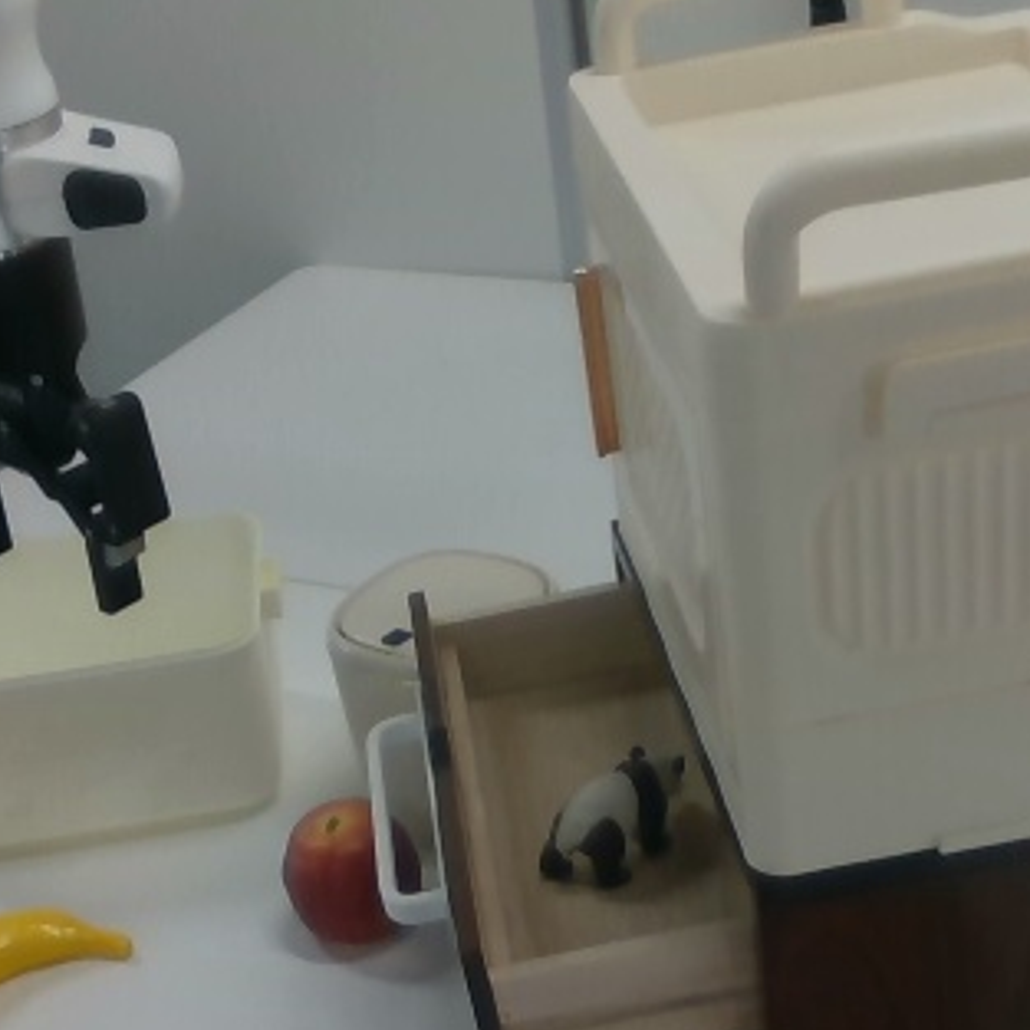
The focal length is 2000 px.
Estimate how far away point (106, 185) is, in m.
0.801
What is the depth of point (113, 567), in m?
0.881
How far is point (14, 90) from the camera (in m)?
0.782
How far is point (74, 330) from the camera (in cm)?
84.9
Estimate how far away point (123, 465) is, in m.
0.846
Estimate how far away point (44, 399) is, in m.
0.847
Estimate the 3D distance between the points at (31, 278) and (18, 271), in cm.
0.6
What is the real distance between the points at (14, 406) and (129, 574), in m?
0.087
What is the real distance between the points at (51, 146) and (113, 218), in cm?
3.6
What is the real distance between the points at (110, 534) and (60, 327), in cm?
9.1
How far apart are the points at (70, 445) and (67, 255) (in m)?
0.083
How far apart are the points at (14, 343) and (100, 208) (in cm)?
6.8
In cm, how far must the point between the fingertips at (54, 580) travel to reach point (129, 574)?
6.0
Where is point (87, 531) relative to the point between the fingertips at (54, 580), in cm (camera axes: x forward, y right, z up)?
-5.8, 2.8, 1.7
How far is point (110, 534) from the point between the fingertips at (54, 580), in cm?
7.1
